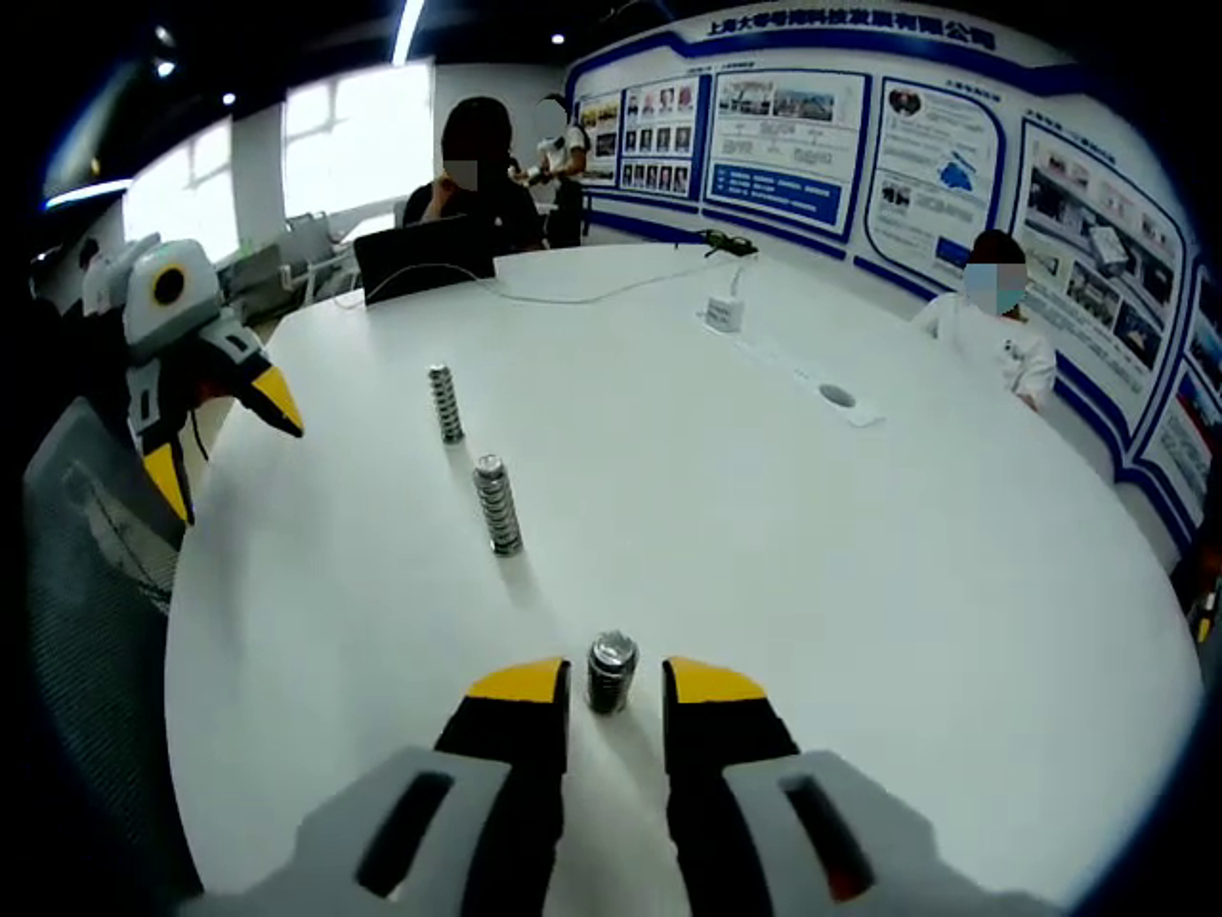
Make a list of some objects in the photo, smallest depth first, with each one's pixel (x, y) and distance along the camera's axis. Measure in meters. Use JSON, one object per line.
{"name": "silver metal spring", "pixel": [613, 658], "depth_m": 0.108}
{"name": "silver metal spring", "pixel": [491, 482], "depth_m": 0.168}
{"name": "silver metal spring", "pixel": [440, 377], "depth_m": 0.232}
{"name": "white power adapter", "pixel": [724, 314], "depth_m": 0.427}
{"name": "black laptop", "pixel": [449, 251], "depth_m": 0.534}

